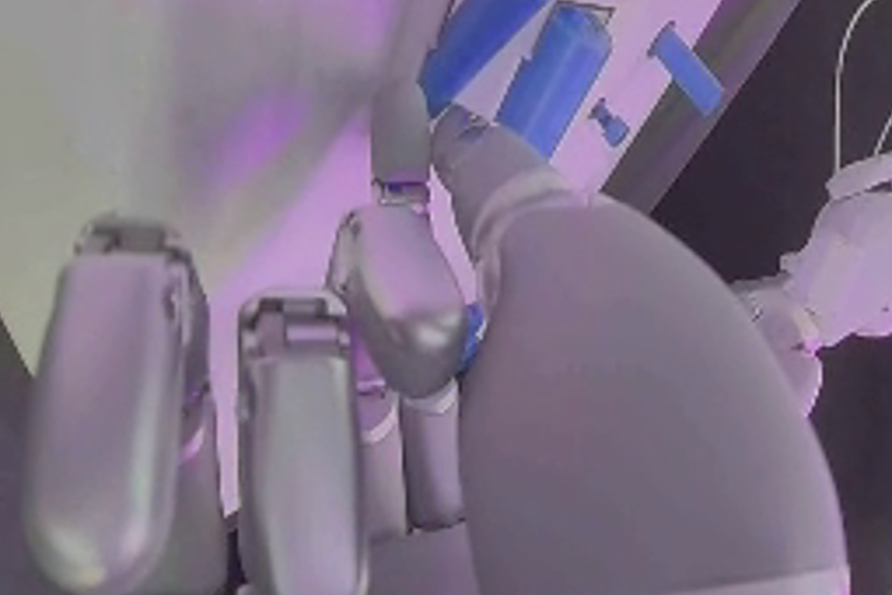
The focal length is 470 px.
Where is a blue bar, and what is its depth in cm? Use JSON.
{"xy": [690, 75], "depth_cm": 21.8}
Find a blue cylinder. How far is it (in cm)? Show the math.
Position in the image: (575, 47)
Edge pixels: (527, 61), (585, 94)
Size in pixels = sqrt((585 - 527)^2 + (94 - 61)^2) = 67 px
True size ≈ 2.0 cm
Distance = focal length * true size / size in pixels = 470 * 2.0 / 67 = 14.0 cm
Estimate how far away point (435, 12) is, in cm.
12.1
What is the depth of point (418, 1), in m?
0.114
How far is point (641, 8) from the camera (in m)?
0.206
